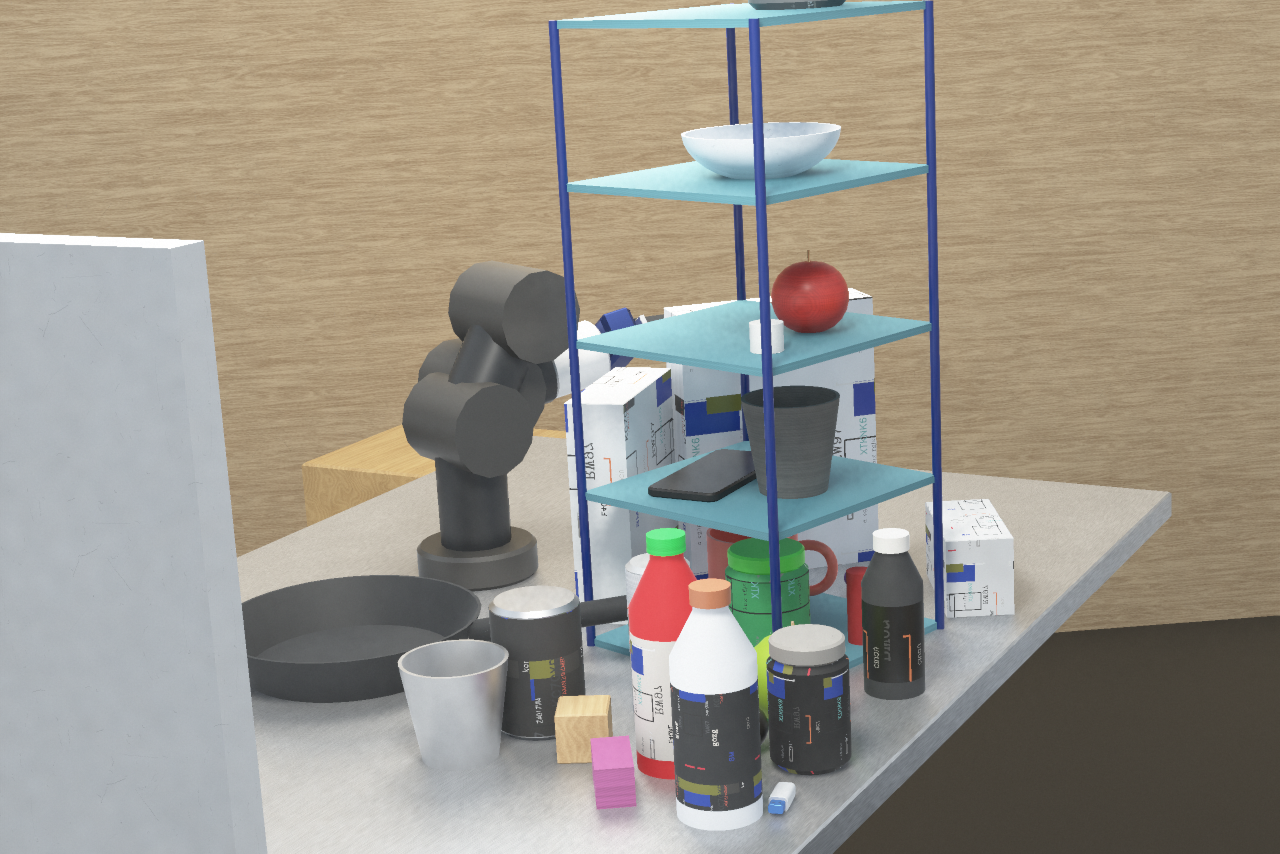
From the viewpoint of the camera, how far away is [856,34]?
4.075 m

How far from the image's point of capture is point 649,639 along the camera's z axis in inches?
60.55

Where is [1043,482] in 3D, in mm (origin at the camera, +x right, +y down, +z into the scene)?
(457, 63, 2309)

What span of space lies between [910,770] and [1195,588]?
2968 mm

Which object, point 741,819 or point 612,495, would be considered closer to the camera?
point 741,819

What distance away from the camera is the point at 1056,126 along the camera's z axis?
13.614ft

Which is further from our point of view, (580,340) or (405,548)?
(405,548)

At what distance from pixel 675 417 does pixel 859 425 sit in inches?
7.27

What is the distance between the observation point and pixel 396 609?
6.356 feet

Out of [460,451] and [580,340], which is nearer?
[580,340]

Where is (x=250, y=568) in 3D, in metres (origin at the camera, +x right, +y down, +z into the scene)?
(-0.410, 0.149, 2.149)

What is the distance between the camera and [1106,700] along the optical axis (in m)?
4.017

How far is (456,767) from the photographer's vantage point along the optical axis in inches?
62.89

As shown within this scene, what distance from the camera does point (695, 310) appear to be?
1.977 m

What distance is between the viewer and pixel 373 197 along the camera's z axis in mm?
4076

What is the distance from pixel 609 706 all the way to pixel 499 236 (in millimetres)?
2588

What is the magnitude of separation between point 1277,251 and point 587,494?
2.818 m
